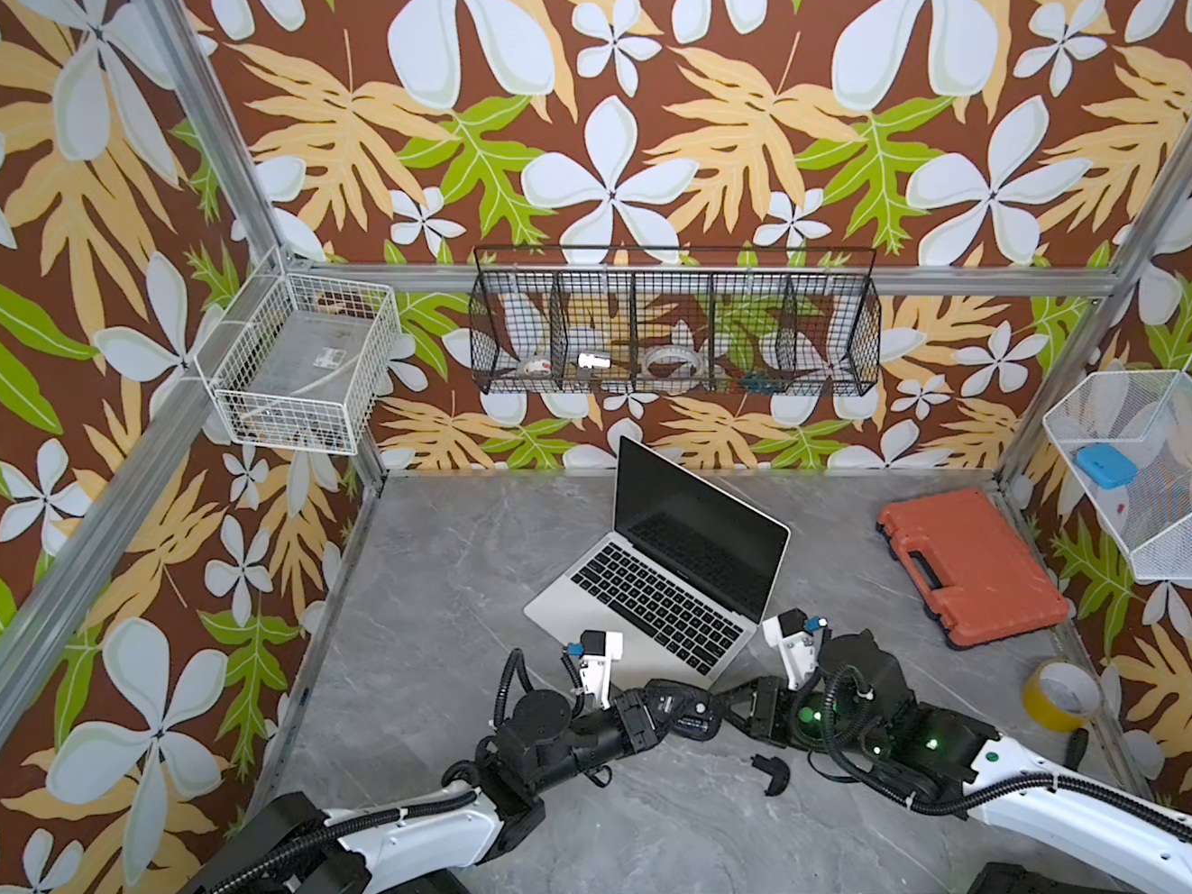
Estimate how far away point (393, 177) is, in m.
0.855
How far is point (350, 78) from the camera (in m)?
0.766
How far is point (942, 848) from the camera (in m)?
0.823
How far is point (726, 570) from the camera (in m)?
1.093
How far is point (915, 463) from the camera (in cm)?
124.9
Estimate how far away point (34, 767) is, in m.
0.574
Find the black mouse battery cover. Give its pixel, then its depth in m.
(776, 768), 0.882 m
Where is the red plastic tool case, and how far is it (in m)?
(972, 579), 1.015 m
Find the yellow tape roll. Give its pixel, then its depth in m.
(1059, 696), 0.948 m
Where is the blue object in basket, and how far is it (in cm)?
(1108, 466), 87.0 cm
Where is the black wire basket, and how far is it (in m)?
(579, 320), 0.986 m
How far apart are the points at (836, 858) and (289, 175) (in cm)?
111.0
